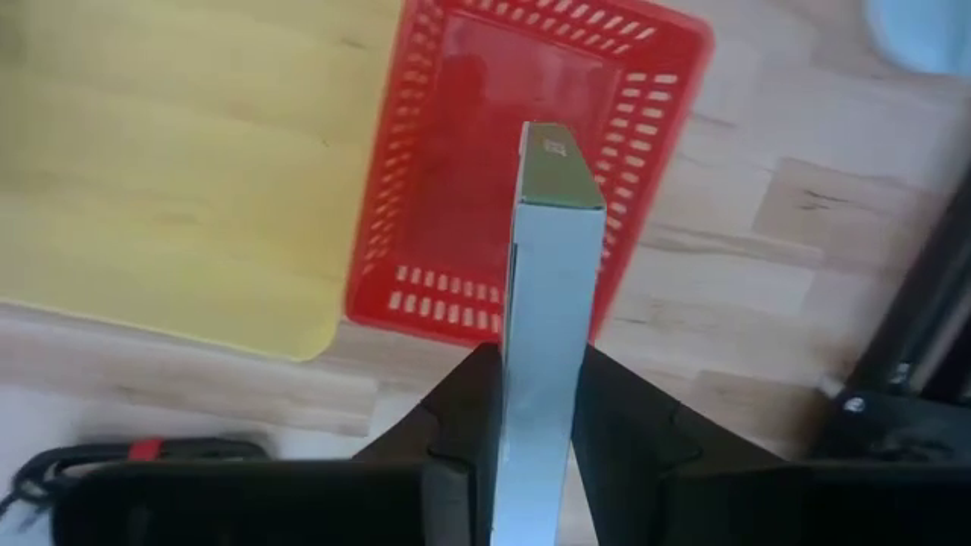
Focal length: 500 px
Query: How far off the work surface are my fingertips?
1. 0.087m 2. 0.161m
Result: 2
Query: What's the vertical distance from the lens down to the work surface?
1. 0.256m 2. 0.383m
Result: 1
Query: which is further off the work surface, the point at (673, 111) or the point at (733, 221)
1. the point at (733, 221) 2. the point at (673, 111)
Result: 2
